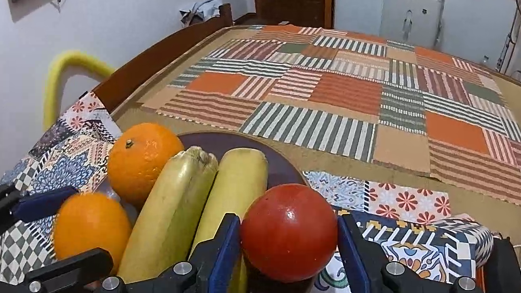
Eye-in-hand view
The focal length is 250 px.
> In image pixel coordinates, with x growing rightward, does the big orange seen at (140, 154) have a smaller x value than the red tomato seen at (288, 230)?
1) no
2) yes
2
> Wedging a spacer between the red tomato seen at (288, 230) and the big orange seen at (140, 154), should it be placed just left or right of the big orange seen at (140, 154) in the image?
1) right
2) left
1
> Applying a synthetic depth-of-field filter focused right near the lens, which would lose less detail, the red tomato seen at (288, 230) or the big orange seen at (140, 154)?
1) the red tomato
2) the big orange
1
